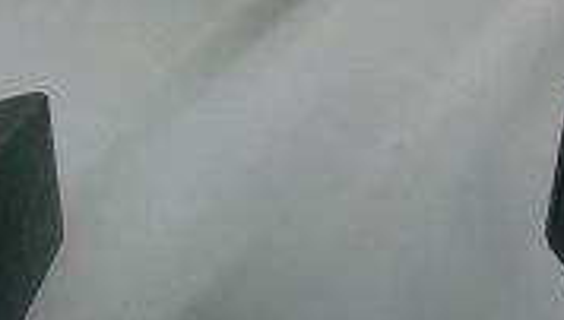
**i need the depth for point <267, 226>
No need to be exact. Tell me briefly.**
The z-distance from the camera to point <267, 226> is 130mm.

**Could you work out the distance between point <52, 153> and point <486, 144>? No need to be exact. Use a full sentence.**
The direct distance between point <52, 153> and point <486, 144> works out to 85mm.

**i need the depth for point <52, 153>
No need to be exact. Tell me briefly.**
The distance between the lens and point <52, 153> is 99mm.

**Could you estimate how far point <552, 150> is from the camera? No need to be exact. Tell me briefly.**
Point <552, 150> sits 138mm from the camera.

